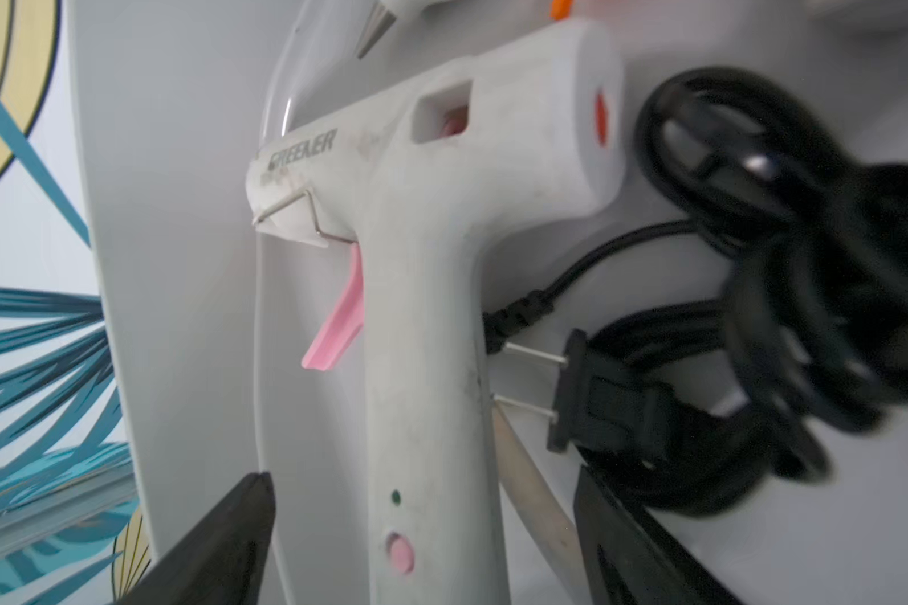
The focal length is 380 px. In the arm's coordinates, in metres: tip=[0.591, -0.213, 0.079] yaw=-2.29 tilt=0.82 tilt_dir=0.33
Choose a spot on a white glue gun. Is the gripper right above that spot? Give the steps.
White glue gun: at (428, 179)
Spot straight below the gripper: (423, 487)
Error right in the image ≈ -0.005 m
Error up in the image ≈ 0.071 m
Image right, in the arm's axes = (cos(yaw), sin(yaw)) = (cos(-2.29), sin(-2.29)) = (-0.659, -0.752)
Image up, in the arm's axes = (-sin(yaw), cos(yaw)) = (0.752, -0.659)
Move = error right · image right + error up · image up = -0.005 · (-0.659, -0.752) + 0.071 · (0.752, -0.659) = (0.057, -0.043) m
Target = tip + move = (0.591, -0.213) + (0.057, -0.043) = (0.648, -0.256) m
Length of the move = √(0.057² + (-0.043)²) = 0.071 m
Lined up (within 0.02 m)? 0.071 ≥ 0.02, so no
